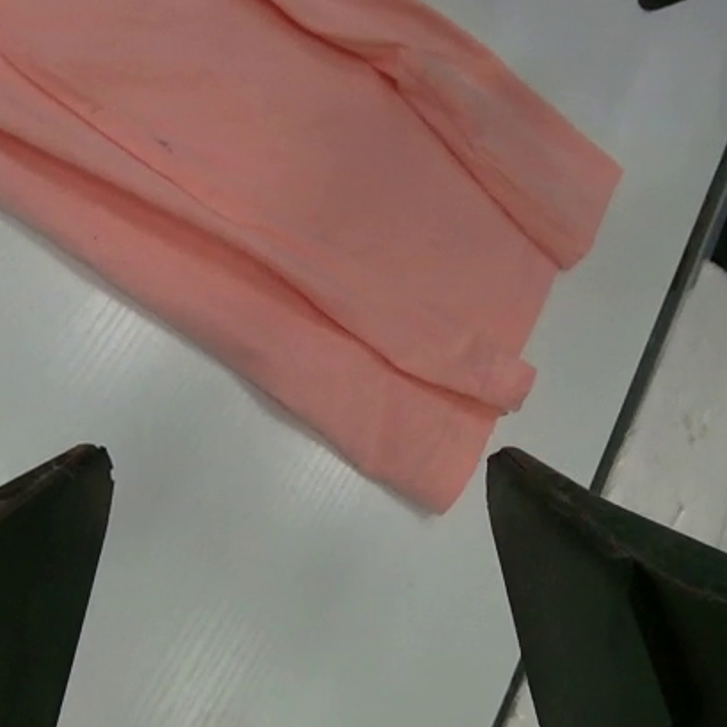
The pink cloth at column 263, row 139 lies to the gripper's left.
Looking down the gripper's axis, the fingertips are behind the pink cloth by 250 mm.
